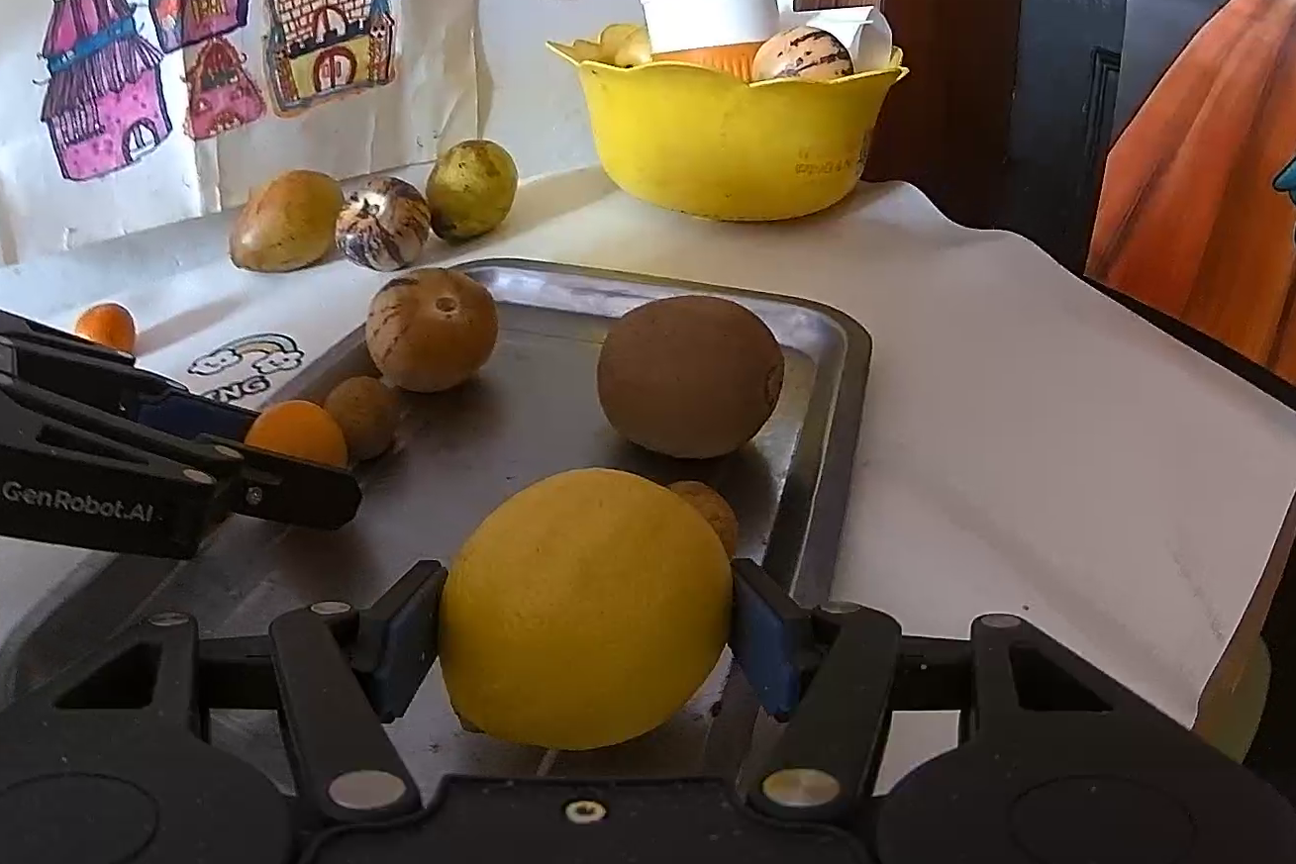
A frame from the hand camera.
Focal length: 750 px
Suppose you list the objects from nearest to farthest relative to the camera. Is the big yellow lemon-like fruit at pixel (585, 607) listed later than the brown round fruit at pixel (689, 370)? No
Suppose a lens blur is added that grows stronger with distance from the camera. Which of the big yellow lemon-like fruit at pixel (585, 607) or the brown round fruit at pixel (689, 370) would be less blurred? The big yellow lemon-like fruit
